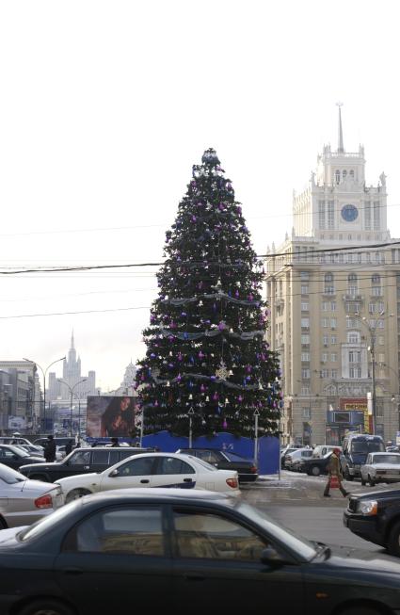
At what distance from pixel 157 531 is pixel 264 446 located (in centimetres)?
2833

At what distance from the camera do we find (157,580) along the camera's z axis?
6508 mm

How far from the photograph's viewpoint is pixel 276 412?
115 ft

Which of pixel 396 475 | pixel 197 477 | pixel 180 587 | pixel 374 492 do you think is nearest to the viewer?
pixel 180 587

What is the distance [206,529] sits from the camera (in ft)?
22.1

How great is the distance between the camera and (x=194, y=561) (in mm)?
6570

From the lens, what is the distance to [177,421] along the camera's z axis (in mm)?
34094

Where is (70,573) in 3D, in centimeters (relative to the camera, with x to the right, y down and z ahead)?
(-105, 215, 658)

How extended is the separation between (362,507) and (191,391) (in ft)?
69.2

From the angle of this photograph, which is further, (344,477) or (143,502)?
(344,477)

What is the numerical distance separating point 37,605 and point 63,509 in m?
0.85

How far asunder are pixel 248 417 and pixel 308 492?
6268mm

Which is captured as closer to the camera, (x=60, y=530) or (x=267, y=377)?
(x=60, y=530)

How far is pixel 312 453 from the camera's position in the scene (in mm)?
49469

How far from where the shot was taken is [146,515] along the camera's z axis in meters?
6.85

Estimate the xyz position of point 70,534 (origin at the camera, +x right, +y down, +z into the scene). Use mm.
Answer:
(-1086, 1897, 6777)

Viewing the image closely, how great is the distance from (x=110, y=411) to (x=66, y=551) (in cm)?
5141

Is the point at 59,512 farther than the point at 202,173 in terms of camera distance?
No

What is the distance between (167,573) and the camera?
653 centimetres

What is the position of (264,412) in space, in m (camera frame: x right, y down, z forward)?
(2.77, 4.50, 34.62)

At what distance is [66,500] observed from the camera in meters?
17.4

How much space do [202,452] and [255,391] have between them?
342 inches

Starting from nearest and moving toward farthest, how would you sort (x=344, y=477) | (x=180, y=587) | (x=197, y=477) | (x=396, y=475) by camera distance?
(x=180, y=587), (x=197, y=477), (x=396, y=475), (x=344, y=477)
